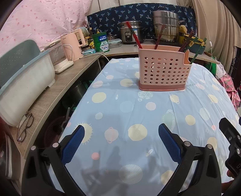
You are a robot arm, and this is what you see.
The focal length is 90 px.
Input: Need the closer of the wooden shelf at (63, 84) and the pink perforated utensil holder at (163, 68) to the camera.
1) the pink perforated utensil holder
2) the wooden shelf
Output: 1
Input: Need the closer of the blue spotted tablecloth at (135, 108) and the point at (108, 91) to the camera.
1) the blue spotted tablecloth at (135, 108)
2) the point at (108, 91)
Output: 1
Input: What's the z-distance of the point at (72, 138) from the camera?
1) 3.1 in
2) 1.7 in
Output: 1
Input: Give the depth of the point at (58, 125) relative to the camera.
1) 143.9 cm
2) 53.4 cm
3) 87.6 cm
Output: 2
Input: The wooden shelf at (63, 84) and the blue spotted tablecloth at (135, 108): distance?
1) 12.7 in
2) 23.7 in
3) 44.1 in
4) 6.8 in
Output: 1
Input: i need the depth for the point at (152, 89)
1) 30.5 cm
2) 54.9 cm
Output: 1
